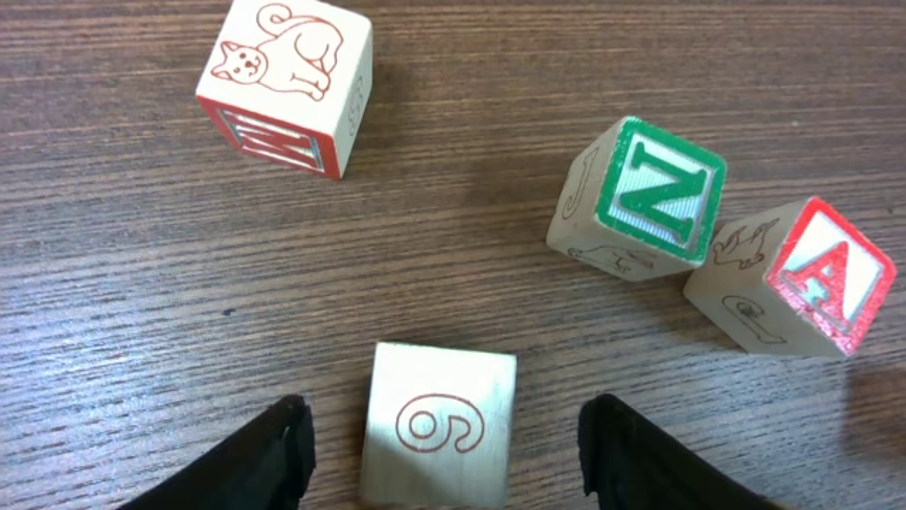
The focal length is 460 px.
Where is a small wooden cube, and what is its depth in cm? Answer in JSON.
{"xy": [790, 284], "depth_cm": 11.1}
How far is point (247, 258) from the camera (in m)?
0.124
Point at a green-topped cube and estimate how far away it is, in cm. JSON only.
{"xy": [640, 197], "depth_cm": 11.0}
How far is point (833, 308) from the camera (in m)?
0.111
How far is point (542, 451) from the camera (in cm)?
12.7
